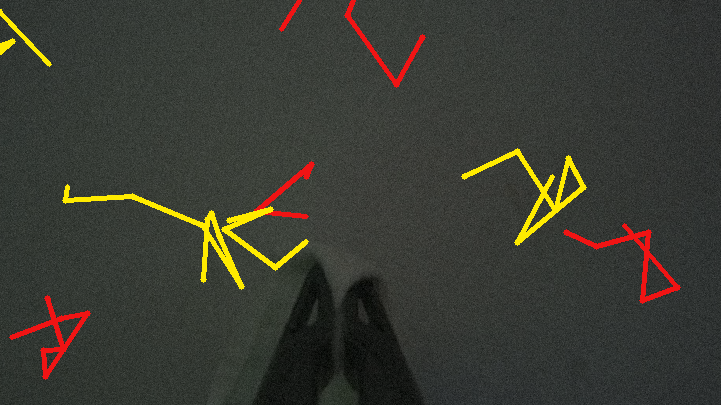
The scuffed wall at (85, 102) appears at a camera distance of 6.2 inches.
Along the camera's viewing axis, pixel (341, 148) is 6.6 inches out.
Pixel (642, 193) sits 7.3 inches from the camera.
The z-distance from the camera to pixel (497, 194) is 7.1 inches.
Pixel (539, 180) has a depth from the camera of 7.0 inches.
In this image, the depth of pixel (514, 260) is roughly 7.3 inches.
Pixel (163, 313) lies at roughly 7.6 inches from the camera.
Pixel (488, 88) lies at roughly 6.7 inches from the camera.
